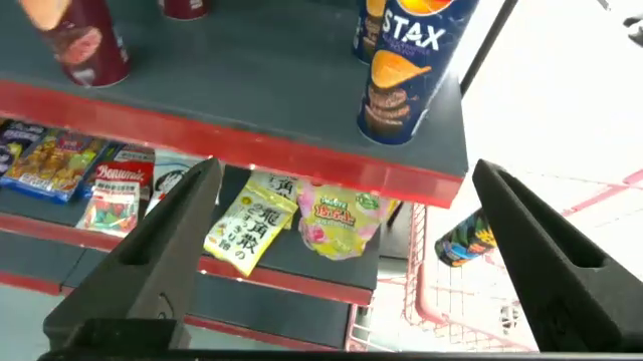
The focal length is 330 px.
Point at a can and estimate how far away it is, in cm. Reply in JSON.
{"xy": [423, 23], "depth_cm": 23.9}
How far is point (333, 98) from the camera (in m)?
0.38
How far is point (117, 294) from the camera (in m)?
0.07
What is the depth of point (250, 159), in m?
0.35
